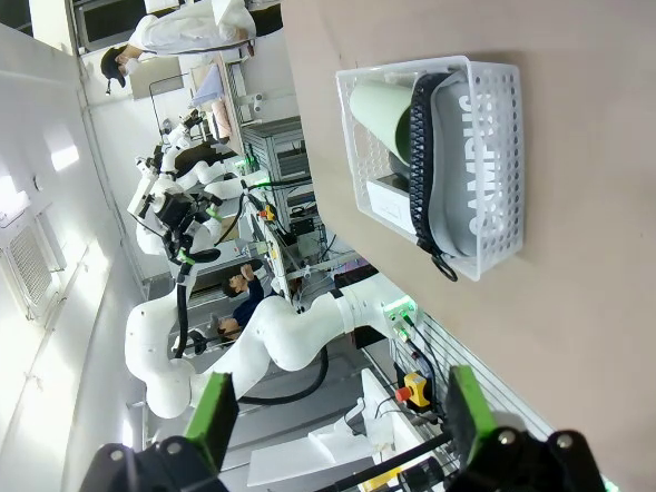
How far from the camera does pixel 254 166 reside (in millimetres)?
2316

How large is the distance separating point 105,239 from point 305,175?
3448 millimetres

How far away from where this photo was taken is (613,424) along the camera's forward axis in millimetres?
312

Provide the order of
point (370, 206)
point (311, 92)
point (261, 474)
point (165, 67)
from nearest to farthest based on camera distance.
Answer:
point (370, 206), point (311, 92), point (261, 474), point (165, 67)

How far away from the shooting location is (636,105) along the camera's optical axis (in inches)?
8.82

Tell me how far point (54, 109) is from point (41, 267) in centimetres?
198.9

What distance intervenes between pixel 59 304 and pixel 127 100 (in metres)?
3.401

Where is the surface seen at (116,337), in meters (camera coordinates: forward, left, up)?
(3.982, 2.362, -1.018)

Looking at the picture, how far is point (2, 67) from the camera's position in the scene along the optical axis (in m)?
2.208

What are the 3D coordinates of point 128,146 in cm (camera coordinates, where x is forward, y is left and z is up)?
(511.3, 282.2, 143.1)

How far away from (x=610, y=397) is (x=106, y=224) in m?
5.519

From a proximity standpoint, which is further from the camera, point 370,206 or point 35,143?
point 35,143

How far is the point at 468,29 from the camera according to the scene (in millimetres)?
368

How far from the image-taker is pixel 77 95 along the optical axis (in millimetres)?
4345

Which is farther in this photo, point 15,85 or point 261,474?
point 15,85

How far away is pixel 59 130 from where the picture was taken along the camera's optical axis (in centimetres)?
355.2

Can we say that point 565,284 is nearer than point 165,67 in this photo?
Yes

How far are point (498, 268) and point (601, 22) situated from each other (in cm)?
30.7

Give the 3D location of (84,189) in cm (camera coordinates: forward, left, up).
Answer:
(408.9, 285.6, 67.6)

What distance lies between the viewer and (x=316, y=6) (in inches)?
27.21

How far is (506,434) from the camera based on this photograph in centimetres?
9.0

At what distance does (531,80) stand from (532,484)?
1.138ft

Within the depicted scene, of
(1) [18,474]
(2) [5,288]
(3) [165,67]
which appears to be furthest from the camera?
(3) [165,67]
